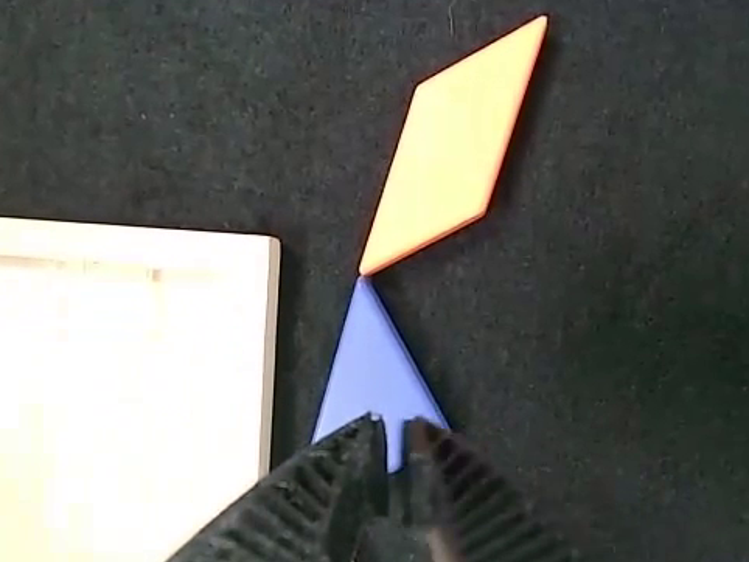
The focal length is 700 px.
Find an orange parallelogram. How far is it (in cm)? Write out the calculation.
Location: (463, 109)
Edges: (402, 128), (501, 161)
Apparent size = √((501 - 402)² + (161 - 128)²) = 104 px
True size ≈ 2.8 cm
Distance from the camera = focal length · true size / apparent size = 700 · 2.8 / 104 = 18.8 cm
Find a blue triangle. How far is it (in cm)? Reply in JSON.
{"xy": [373, 378], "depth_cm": 19.3}
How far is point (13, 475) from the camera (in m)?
0.211
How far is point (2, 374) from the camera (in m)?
0.209
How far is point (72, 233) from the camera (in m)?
0.201
